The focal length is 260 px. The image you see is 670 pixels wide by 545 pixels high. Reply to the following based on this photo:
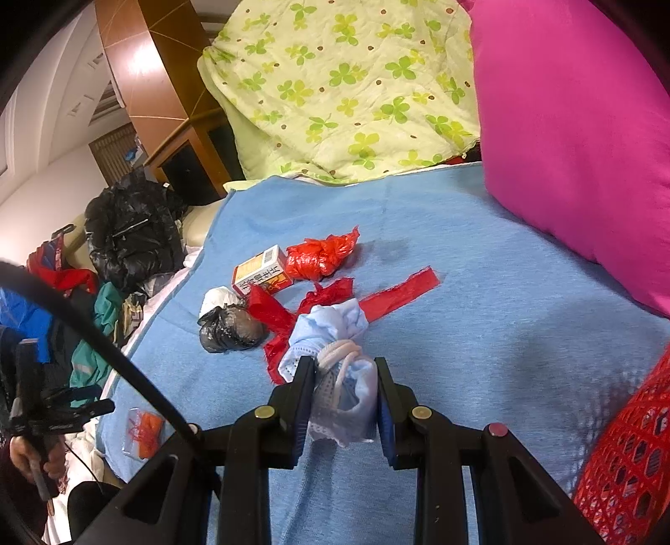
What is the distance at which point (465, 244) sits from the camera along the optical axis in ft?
0.944

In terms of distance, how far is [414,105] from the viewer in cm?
60.0

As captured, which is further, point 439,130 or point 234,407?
point 439,130

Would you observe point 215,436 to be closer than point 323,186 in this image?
Yes

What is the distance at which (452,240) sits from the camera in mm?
303

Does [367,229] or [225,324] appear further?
[367,229]

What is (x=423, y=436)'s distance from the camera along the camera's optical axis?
72 mm

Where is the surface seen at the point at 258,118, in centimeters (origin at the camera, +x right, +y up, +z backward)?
(-28.6, 62.0, -72.4)

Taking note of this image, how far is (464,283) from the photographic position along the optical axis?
0.812 ft

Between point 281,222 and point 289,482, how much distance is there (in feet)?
1.663

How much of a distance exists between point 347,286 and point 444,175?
0.405 m

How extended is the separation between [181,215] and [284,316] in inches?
35.39

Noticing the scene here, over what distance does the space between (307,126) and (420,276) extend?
719 millimetres

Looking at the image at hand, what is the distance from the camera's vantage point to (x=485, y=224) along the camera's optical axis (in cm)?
30.4

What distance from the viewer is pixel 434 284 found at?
260 millimetres

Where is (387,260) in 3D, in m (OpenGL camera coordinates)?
(0.061, 0.044, -0.324)

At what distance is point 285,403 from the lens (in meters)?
0.085
